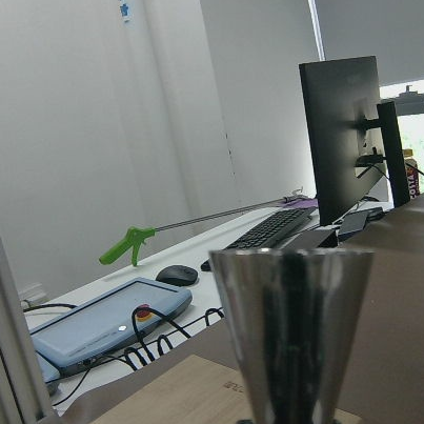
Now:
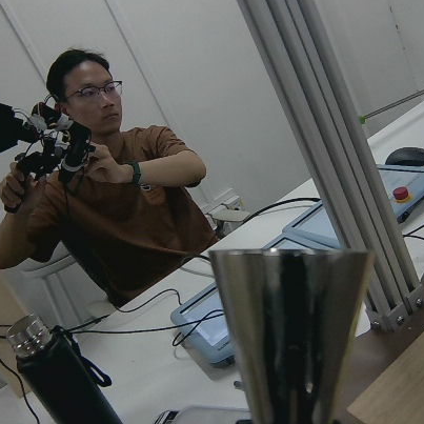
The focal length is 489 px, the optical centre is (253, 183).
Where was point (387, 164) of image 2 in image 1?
[155, 280]
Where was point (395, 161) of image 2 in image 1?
[163, 277]
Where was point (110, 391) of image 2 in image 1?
out of view
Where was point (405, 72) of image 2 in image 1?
[233, 194]
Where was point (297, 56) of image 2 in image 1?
out of view
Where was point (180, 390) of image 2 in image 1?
out of view
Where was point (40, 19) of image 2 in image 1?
out of view
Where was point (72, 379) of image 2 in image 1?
out of view
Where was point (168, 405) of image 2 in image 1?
out of view
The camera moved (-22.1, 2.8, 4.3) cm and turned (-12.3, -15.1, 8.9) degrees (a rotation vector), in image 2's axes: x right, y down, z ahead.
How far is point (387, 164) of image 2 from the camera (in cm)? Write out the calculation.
Match in image 1: (155, 280)
Lens distortion: small
Without the rotation = (155, 280) rotated by (12.3, 15.1, -8.9) degrees = (293, 177)
Parallax in x = 293 − 387 = -94 px
Pixels from centre = 293 − 253 = 40 px
Depth = (focal length × move right − pixels from centre × move ahead) ÷ parallax = (489 × (-22.1) − 40 × 4.3) ÷ (-94) = (-10806.9 − 172) ÷ (-94) = -10978.9 ÷ (-94) = 116.8 cm
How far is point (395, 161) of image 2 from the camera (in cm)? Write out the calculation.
Match in image 1: (163, 277)
Lens distortion: small
Without the rotation = (163, 277) rotated by (12.3, 15.1, -8.9) degrees = (300, 173)
Parallax in x = 300 − 395 = -95 px
Pixels from centre = 300 − 253 = 47 px
Depth = (focal length × move right − pixels from centre × move ahead) ÷ parallax = (489 × (-22.1) − 47 × 4.3) ÷ (-95) = (-10806.9 − 202.1) ÷ (-95) = -11009 ÷ (-95) = 115.9 cm
